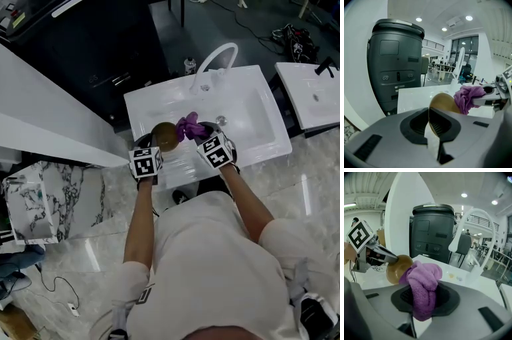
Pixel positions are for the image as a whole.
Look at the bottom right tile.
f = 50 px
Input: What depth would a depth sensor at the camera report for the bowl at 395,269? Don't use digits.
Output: one hundred seventy-eight millimetres
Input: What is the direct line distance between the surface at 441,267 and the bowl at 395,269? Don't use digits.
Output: two hundred seventy-seven millimetres
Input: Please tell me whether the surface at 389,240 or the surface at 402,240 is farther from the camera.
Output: the surface at 402,240
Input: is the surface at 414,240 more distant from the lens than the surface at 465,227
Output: no
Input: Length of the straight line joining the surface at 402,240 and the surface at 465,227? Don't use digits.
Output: five thousand one hundred twenty-two millimetres
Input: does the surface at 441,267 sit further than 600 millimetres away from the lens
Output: no
